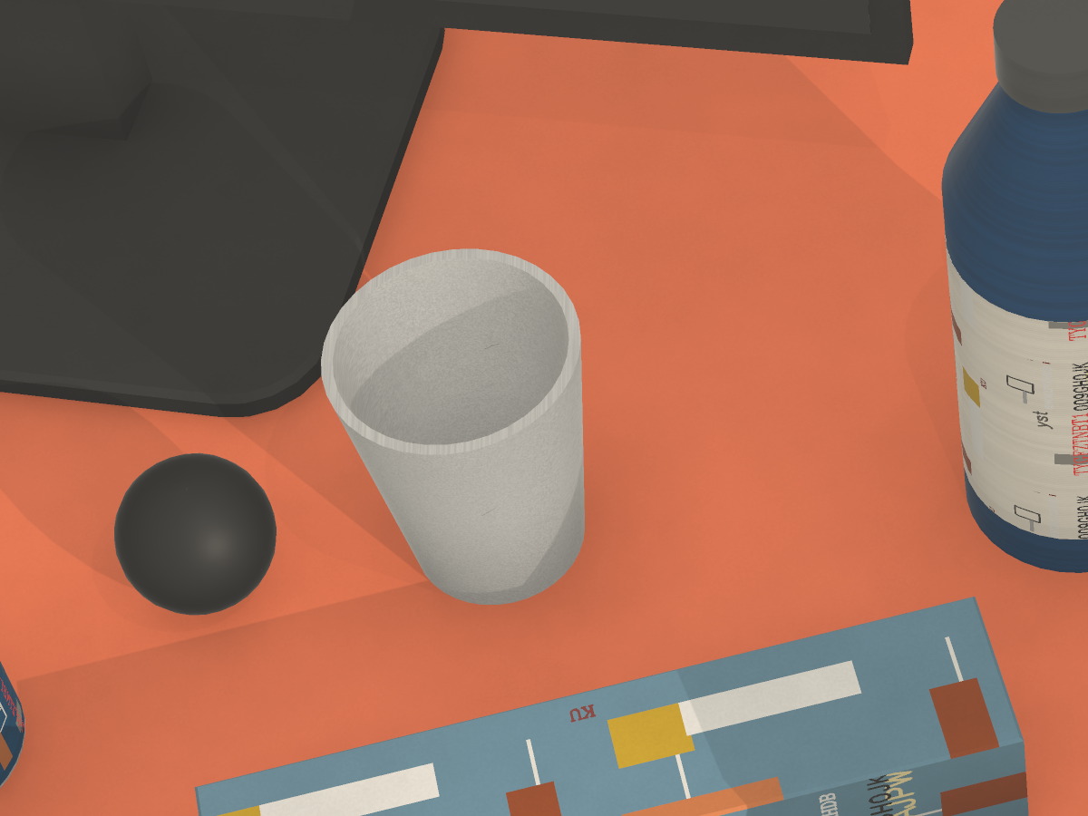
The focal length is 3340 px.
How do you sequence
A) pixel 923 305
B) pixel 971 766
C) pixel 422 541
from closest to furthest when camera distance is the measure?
pixel 971 766
pixel 422 541
pixel 923 305

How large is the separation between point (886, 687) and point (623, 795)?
69 millimetres

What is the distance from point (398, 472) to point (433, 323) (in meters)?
0.055

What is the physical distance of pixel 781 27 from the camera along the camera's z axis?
0.870 metres

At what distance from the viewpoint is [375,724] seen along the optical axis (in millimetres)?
865

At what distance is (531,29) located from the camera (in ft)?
2.935

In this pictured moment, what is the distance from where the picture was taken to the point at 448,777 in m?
0.806

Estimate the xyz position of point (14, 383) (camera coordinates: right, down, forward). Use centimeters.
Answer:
(-15.0, -0.7, 94.5)

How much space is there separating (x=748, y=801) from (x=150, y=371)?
0.787 feet

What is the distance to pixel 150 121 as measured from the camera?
99.7 cm

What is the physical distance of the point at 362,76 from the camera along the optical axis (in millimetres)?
995

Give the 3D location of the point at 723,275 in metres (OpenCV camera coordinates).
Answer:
(0.050, -0.037, 0.940)

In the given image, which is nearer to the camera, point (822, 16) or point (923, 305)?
point (822, 16)

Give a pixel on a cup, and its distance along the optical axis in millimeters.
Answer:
(462, 383), 884 millimeters

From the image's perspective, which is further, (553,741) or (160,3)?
(160,3)

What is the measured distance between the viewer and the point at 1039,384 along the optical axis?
31.60 inches

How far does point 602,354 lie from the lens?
36.58 inches

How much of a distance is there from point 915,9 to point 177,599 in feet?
0.960
